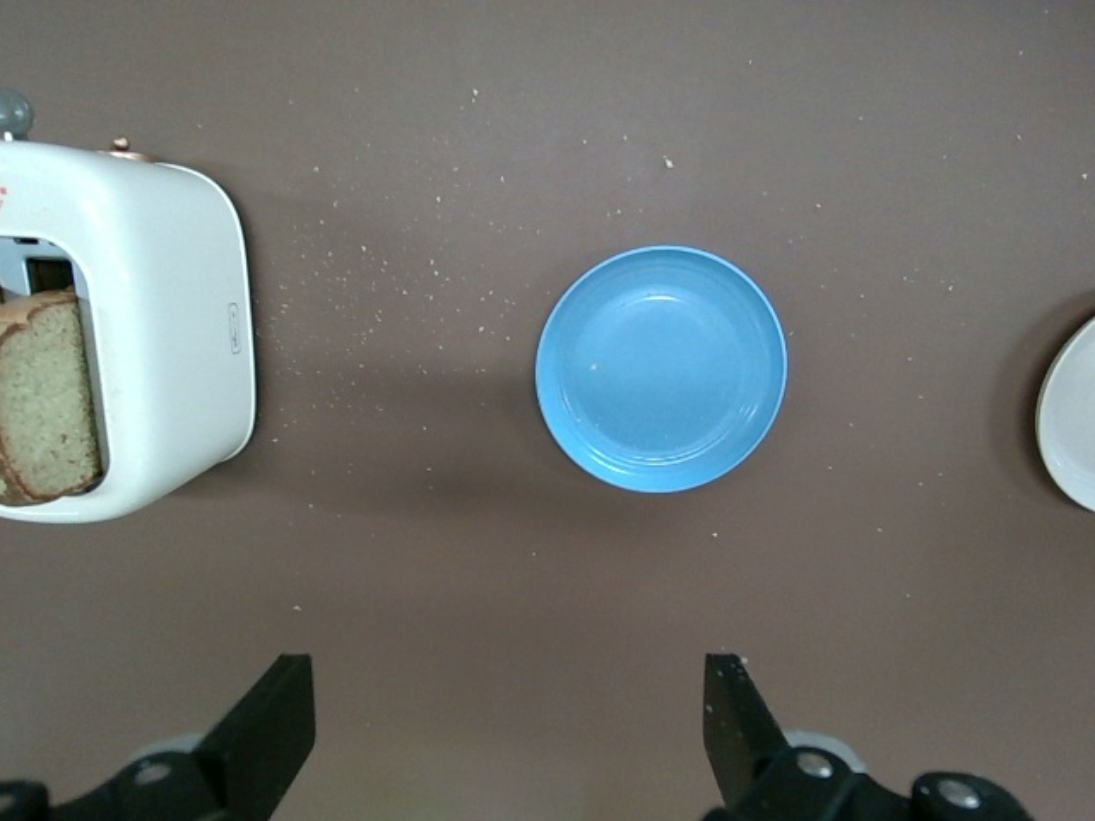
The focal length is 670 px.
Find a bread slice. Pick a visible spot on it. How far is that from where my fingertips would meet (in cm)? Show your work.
Where the fingertips would meet: pixel (511, 668), depth ≈ 16.4 cm
Bread slice: pixel (47, 418), depth ≈ 35.4 cm
Forward = object depth − fingertip depth = 35.4 − 16.4 = 19.0 cm
Right of the fingertips ≈ -26.3 cm
Down from the fingertips ≈ -6.2 cm
Straight-line distance = √(forward² + right² + down²) = √(19.0² + (-26.3)² + (-6.2)²) = 33.0 cm
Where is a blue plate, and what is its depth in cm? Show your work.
Location: (662, 349)
Opposite edges: (536, 369), (786, 369)
Span in pixels = 786 − 536 = 250 px
Physical span ≈ 19.7 cm
Depth = focal length × physical span ÷ span in pixels = 670 × 19.7 ÷ 250 = 52.8 cm
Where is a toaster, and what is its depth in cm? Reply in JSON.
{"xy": [127, 230], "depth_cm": 37.2}
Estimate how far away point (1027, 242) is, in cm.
52.2
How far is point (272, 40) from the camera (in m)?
0.482
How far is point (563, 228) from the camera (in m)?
0.517
